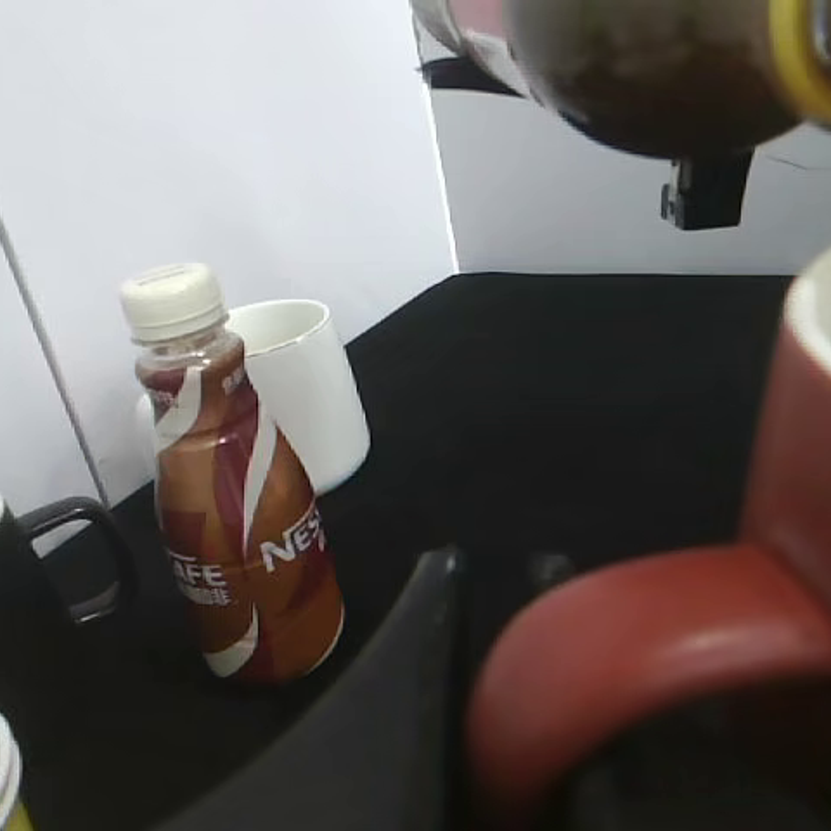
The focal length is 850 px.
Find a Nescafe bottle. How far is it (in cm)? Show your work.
Location: (241, 527)
Opposite edges: (171, 267), (283, 681)
Size in the image = sqrt((283 - 171)^2 + (681 - 267)^2) = 429 px
True size: about 16.1 cm
Distance from the camera = focal length * true size / size in the image = 850 * 16.1 / 429 = 31.9 cm
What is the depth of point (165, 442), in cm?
30.6
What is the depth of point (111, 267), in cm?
47.8
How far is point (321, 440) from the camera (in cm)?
45.7
